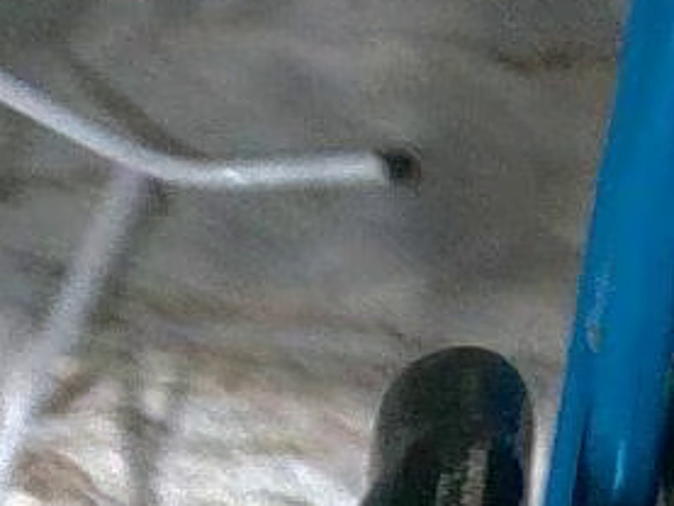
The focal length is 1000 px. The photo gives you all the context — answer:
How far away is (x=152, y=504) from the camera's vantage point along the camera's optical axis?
87.0cm

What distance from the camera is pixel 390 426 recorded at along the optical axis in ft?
0.272

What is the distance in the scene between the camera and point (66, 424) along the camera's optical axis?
0.948 metres

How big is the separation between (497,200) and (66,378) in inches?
17.17

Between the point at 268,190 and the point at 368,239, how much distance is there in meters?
0.123

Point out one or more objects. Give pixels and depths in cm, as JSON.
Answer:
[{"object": "blue bar", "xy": [660, 132], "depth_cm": 7.9}]

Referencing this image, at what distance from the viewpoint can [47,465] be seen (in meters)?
0.937

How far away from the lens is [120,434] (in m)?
0.918

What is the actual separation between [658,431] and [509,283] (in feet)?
2.494

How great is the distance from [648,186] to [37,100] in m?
0.802

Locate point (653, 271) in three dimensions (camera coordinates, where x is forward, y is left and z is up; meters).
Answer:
(0.078, -0.026, -0.001)

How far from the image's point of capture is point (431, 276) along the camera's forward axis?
858 mm

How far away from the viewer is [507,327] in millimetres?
809

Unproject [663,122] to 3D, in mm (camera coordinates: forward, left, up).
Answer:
(79, -26, 11)

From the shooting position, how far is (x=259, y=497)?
82.9 centimetres
